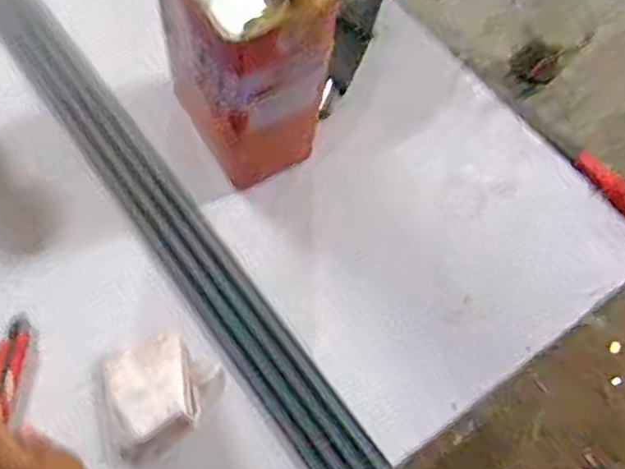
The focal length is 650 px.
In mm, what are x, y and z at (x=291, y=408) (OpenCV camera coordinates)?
(-22, 167, 617)

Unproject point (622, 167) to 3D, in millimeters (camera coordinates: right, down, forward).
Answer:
(373, -80, 852)

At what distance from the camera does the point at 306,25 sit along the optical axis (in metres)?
0.534

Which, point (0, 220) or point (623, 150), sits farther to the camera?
point (623, 150)

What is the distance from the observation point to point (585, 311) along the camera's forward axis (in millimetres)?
694

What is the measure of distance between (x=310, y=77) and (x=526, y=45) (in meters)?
0.326

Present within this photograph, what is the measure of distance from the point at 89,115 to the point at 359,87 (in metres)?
0.366

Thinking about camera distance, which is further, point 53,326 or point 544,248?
point 544,248

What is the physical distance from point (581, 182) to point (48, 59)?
2.051 ft

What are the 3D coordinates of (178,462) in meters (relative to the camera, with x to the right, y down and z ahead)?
(-0.125, 0.212, 0.586)

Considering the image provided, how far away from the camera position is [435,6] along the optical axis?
0.854 metres

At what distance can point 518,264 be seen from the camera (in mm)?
719

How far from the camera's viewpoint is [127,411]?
572 millimetres

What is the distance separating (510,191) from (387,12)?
0.281m

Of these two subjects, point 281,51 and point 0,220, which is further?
point 0,220

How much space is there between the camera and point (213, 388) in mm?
618

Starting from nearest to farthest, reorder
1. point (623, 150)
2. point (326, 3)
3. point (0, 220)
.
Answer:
1. point (326, 3)
2. point (0, 220)
3. point (623, 150)

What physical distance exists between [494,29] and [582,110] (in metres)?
0.147

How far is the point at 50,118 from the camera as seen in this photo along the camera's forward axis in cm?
73.0

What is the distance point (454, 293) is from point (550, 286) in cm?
9.6

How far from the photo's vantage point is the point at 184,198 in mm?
696

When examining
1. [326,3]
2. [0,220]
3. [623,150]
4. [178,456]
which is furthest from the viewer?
[623,150]

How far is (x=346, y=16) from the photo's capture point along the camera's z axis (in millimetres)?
754
